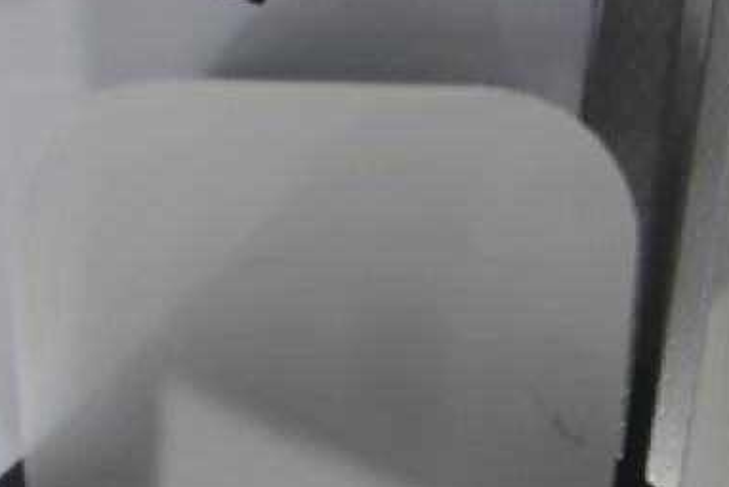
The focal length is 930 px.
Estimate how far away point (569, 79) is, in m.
0.117
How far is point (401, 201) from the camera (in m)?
0.090
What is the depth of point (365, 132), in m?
0.089
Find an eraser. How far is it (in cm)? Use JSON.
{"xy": [325, 325], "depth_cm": 9.2}
